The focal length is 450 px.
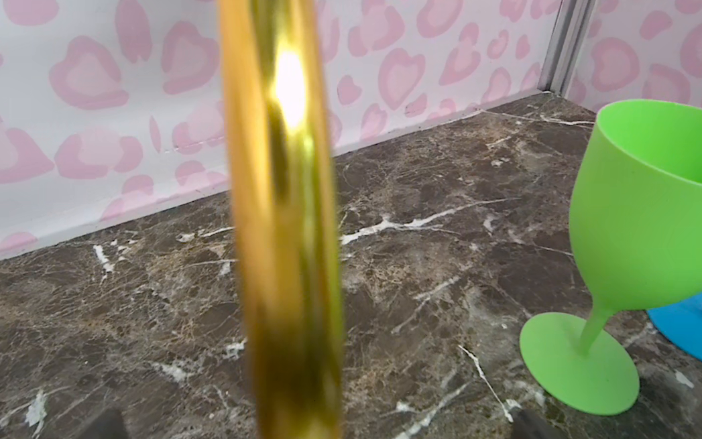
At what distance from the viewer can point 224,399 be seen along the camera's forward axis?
0.978ft

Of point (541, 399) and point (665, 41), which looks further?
point (665, 41)

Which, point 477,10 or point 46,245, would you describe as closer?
point 46,245

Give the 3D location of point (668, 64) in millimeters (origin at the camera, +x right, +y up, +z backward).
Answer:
(411, 192, -610)

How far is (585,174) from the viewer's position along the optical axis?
253mm

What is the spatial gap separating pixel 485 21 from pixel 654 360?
1.385 ft

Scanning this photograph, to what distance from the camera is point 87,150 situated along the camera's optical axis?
40.1cm

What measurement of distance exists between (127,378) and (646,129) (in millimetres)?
354

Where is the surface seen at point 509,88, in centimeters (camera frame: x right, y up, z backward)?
(23.6, 18.8, -69.2)

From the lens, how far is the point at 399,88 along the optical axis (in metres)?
0.573

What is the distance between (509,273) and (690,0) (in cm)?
44.0

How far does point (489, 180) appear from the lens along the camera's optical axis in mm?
497

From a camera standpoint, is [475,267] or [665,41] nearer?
[475,267]

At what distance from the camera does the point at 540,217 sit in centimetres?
45.4

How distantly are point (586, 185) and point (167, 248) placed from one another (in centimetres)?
32.5

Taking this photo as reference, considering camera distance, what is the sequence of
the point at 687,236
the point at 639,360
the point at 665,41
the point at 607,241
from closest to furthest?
the point at 687,236, the point at 607,241, the point at 639,360, the point at 665,41

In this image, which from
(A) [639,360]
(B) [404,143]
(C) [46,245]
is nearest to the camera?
(A) [639,360]

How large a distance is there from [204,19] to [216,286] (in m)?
0.230

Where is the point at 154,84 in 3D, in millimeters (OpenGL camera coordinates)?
(-187, 120, -404)

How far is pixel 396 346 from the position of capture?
13.22 inches

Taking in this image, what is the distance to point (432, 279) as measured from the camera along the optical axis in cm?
38.6

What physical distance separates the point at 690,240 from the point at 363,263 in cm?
22.9

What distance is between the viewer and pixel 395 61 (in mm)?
548
